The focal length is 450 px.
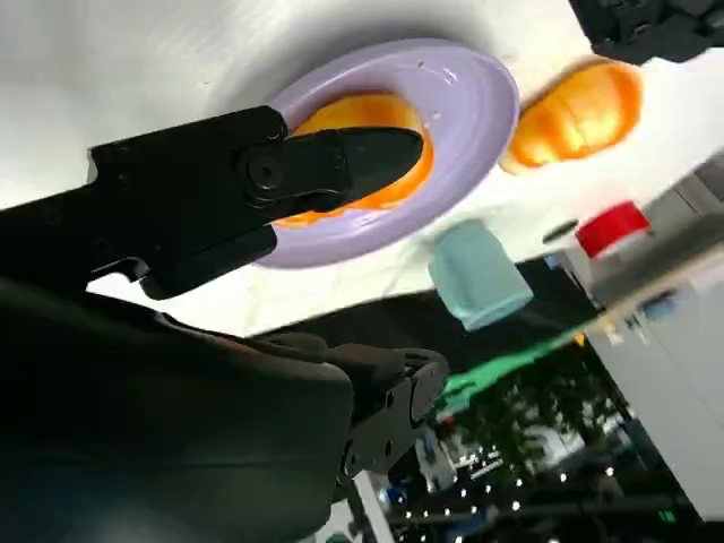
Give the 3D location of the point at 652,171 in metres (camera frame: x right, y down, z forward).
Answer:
(0.374, -0.135, 0.567)

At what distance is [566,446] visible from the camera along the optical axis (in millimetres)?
3943

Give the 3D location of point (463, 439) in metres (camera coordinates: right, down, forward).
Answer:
(0.995, 1.621, 4.365)

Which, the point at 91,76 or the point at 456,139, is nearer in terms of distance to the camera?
the point at 91,76

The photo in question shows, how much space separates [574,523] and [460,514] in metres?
1.06

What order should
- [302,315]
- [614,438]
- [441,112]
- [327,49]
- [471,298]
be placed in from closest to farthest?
[327,49] < [441,112] < [471,298] < [302,315] < [614,438]

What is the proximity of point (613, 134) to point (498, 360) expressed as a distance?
726 millimetres

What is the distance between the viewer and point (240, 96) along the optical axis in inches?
8.14

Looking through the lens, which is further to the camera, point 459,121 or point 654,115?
point 654,115

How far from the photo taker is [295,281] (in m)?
0.42

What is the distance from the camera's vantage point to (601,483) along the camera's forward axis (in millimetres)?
3990

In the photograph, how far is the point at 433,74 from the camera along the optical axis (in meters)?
0.24

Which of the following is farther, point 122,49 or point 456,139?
point 456,139

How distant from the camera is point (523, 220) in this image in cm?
53.3

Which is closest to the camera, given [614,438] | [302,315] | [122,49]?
[122,49]

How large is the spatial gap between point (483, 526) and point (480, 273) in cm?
488.0

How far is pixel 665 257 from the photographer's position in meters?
1.45

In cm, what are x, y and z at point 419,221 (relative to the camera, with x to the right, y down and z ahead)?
(4.5, -4.4, 35.6)

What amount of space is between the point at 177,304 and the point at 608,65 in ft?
1.20

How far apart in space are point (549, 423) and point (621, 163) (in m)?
4.07

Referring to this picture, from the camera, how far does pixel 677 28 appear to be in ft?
0.49

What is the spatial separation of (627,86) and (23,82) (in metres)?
0.34

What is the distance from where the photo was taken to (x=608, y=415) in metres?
3.80
